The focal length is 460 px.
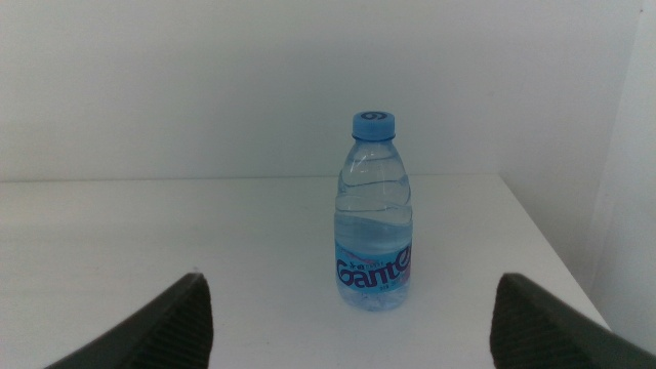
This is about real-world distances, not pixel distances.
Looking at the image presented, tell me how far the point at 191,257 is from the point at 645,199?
0.52m

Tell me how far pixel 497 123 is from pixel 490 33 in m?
0.12

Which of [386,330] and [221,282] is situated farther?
[221,282]

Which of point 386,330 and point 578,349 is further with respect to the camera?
point 386,330

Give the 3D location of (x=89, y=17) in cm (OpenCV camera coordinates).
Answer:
(-28.7, -20.9, 57.5)

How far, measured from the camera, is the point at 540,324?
9.5 cm

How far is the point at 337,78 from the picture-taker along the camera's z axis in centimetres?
60.0

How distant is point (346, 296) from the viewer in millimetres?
392

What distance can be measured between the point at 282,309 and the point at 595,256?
0.49m

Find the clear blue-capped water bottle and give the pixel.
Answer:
[373,209]

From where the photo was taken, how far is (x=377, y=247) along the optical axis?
1.193 ft

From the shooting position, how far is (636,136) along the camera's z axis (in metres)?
0.56

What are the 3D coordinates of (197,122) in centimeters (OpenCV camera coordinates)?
(-16.9, -8.8, 63.0)

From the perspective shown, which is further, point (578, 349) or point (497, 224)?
point (497, 224)

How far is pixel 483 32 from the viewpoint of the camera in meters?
0.57

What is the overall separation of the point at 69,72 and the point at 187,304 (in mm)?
613

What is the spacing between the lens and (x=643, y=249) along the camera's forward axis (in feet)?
1.77

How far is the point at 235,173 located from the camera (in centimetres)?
66.2
